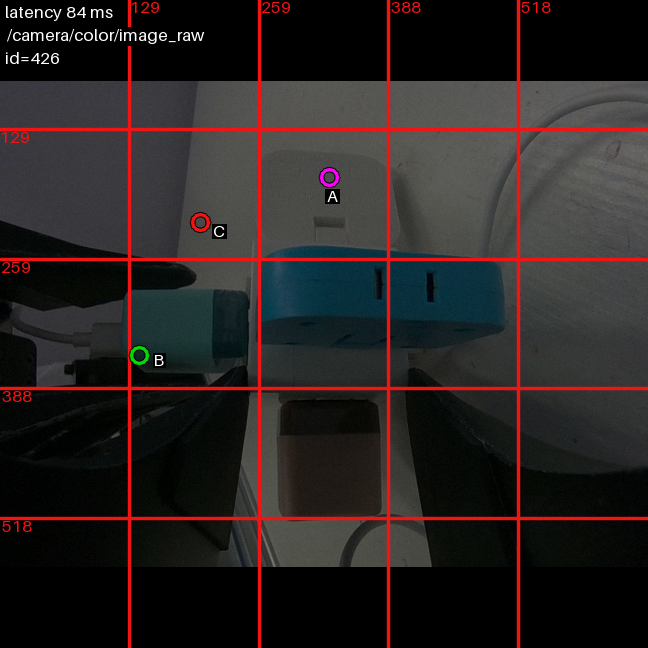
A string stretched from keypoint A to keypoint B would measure 113 millimeters.
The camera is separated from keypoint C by 561 millimeters.
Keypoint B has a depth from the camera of 141 millimeters.
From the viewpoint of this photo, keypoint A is 184 millimeters away.
